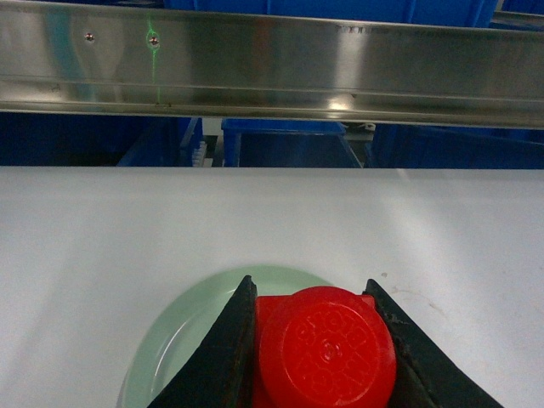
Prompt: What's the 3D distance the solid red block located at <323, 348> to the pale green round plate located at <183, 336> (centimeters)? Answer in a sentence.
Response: It's about 22.1 cm.

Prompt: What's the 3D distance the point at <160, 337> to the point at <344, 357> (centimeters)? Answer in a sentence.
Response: It's about 22.0 cm.

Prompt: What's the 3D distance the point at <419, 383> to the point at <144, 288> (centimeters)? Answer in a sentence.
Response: It's about 27.4 cm.

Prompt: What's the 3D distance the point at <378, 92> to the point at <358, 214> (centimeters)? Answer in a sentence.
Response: It's about 13.3 cm.

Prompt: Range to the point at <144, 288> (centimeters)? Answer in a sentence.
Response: The camera is 29.6 cm from the point at <144, 288>.

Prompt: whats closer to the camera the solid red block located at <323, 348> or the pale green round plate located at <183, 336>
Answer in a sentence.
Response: The solid red block is closer.

